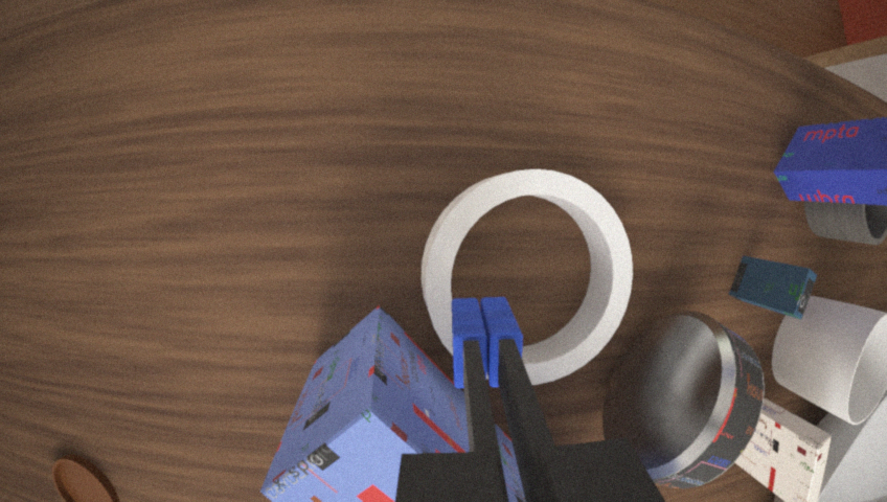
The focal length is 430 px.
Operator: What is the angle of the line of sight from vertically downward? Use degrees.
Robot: 10
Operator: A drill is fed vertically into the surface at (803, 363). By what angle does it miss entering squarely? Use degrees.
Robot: 88
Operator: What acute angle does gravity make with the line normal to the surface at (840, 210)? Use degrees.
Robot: 90
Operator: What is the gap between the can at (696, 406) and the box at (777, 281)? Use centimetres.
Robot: 3.6
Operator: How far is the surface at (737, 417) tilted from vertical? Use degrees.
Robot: 79
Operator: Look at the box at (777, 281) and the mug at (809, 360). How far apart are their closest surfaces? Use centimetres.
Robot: 5.8
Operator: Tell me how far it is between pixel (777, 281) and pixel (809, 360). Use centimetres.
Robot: 7.6
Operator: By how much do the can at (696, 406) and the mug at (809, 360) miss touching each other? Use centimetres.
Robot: 9.4
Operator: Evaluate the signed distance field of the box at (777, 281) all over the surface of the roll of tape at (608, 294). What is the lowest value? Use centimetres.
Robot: 9.2
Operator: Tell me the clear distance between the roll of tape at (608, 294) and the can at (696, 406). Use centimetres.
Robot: 2.6
